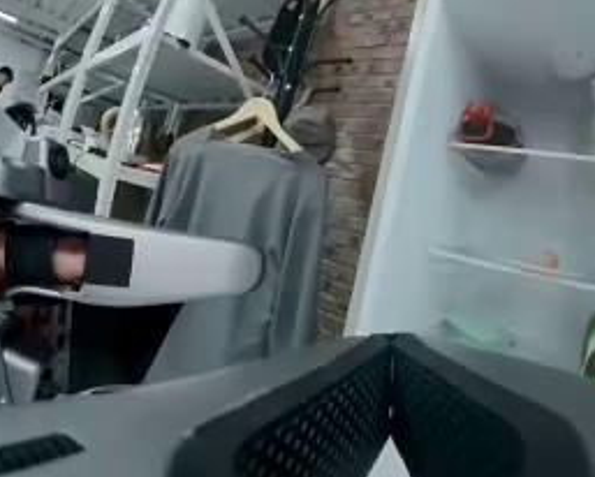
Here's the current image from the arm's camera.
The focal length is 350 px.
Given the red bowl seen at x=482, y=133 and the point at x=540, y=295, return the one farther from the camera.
point at x=540, y=295
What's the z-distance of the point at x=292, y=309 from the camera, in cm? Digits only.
74.9
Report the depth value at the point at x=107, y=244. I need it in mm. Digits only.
133
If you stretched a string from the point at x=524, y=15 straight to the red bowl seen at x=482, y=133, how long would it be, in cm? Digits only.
21.2
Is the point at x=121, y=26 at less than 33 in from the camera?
nope
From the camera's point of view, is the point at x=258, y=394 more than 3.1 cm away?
yep
